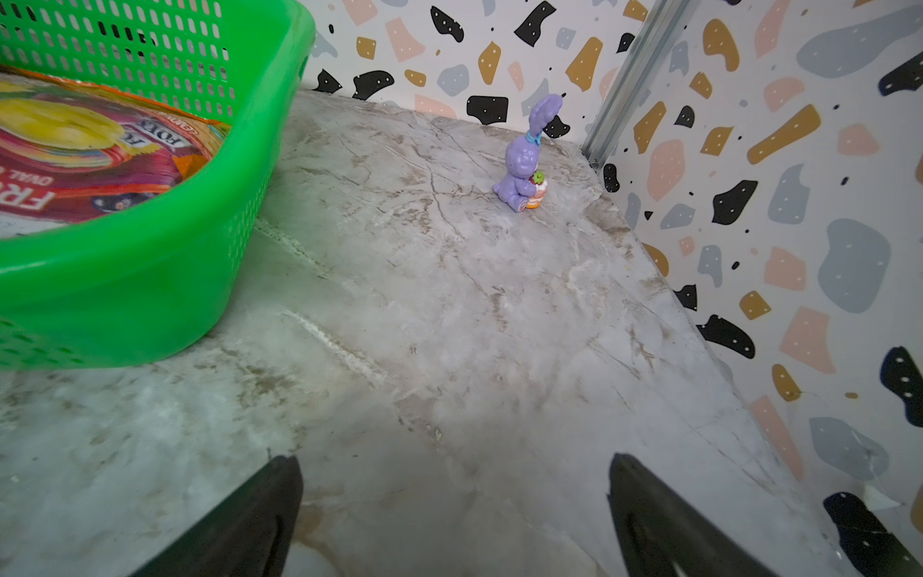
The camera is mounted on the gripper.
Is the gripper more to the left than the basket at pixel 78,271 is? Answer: no
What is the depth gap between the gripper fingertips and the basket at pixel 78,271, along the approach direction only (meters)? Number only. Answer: 0.006
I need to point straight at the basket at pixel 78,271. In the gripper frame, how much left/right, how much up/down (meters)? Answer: left: 0.089; up: 0.057
